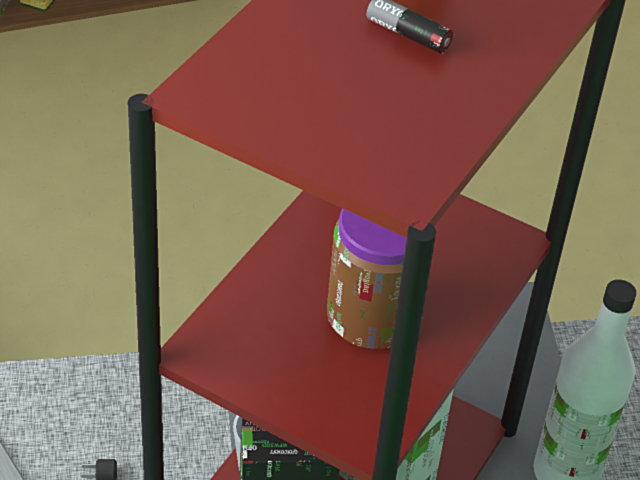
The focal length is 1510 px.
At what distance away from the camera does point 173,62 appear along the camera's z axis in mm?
3535

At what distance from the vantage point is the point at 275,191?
3256 millimetres

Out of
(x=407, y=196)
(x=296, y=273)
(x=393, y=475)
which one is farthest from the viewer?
(x=296, y=273)

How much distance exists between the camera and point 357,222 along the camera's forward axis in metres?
1.321

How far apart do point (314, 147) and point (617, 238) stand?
7.196 feet

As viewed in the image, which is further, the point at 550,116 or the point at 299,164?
the point at 550,116

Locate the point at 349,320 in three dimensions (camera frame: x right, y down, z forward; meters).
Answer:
(0.027, 0.073, 1.365)

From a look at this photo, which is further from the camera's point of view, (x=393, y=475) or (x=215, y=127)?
(x=393, y=475)

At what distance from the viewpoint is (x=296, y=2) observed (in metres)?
1.241

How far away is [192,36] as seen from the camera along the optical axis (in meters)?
3.606

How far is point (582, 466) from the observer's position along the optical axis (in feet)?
5.350

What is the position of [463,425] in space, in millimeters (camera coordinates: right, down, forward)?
(163, 211, 1718)

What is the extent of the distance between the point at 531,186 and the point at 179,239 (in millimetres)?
783

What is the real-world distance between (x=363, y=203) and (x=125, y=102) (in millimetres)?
2409

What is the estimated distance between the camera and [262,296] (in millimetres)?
1425

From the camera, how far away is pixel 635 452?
5.664 feet

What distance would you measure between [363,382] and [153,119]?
1.139 ft
